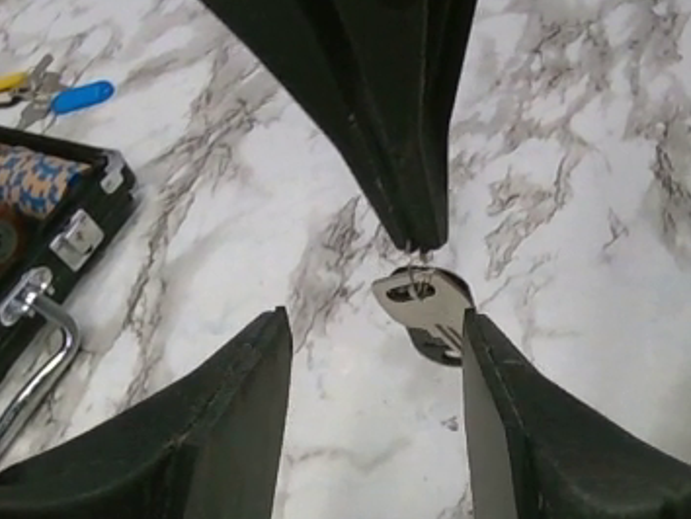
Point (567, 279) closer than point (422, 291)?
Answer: no
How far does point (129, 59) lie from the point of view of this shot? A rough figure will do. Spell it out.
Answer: fifty-nine centimetres
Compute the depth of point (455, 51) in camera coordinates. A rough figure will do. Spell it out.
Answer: eighteen centimetres
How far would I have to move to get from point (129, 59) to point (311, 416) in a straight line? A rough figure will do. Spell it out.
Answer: thirty-six centimetres
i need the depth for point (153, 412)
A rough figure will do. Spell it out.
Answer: ten centimetres
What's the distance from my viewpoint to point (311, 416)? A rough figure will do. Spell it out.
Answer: thirty-seven centimetres
